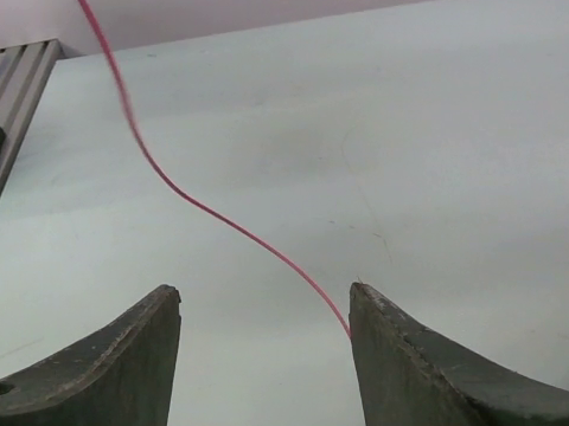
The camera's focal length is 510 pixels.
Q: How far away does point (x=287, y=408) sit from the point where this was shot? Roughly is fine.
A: 28cm
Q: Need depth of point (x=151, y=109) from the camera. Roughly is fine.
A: 52cm
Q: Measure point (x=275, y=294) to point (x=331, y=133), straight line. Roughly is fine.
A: 18cm
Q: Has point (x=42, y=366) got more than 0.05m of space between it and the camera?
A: Yep
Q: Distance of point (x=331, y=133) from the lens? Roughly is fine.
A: 46cm
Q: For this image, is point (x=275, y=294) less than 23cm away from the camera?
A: Nope
